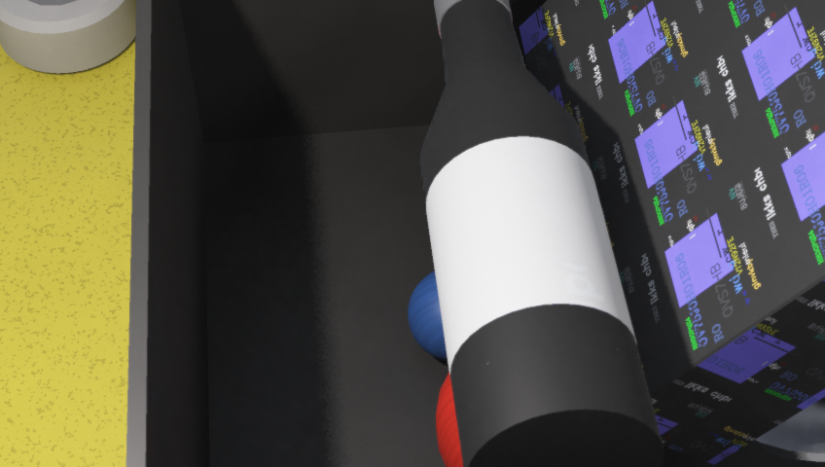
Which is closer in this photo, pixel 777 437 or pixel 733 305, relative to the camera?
pixel 733 305

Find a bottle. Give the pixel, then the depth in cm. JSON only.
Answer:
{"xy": [525, 266], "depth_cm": 45.6}

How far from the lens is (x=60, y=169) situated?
694 millimetres

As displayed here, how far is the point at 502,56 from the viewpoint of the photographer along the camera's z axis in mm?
546

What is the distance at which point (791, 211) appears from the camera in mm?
470

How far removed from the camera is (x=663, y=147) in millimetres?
531

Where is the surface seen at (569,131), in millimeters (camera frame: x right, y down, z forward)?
(55, -35, 511)

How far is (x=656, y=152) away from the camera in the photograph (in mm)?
533

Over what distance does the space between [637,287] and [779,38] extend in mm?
98

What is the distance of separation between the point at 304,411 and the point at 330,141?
0.149 metres

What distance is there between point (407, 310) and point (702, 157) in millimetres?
174

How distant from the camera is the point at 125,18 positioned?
728 millimetres

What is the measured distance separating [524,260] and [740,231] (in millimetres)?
79

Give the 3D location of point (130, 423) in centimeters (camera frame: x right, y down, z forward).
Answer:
(-7.9, 5.3, 41.1)

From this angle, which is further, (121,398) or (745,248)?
(121,398)

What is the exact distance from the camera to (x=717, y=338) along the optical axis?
47.8 centimetres

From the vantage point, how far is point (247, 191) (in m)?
0.681
